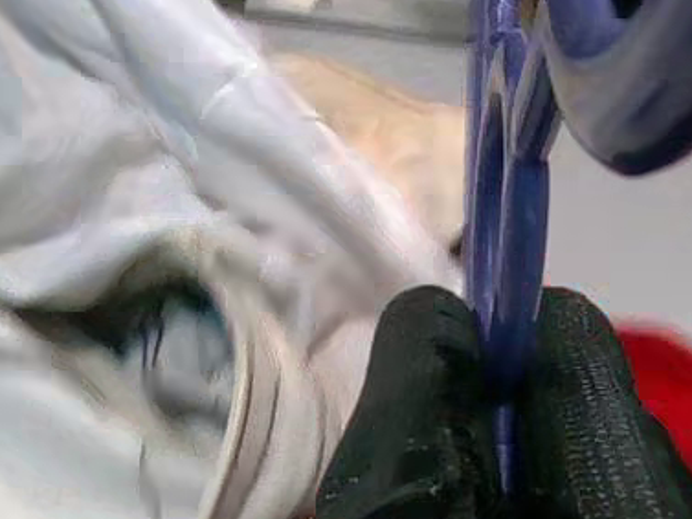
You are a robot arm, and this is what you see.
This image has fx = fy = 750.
Q1. Find the depth of the spot at pixel 74,173. I need it in millimeters. Return JSON.
A1. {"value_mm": 208}

Q2. How far away does the spot at pixel 312,72 sit from the point where this was shot? I need it in millimeters. Return JSON.
A2. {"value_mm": 523}

Q3. distance the spot at pixel 74,173 and the spot at pixel 312,72
I need it in millimeters. Return JSON.
A3. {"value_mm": 336}

Q4. Is the camera closer to the spot at pixel 294,360 than to the spot at pixel 17,288? Return JSON.
A4. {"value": true}

Q5. The spot at pixel 215,316: how much farther than the spot at pixel 511,334? I need it in millimeters. Return JSON.
A5. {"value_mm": 129}

Q6. Now find how far the spot at pixel 17,288 is from the spot at pixel 215,316. I need it in millimeters. Return JSON.
A6. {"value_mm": 49}

Q7. Work out how far the spot at pixel 153,382 is from the camera's viewpoint. I need it in millimeters. Return JSON.
A7. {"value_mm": 211}

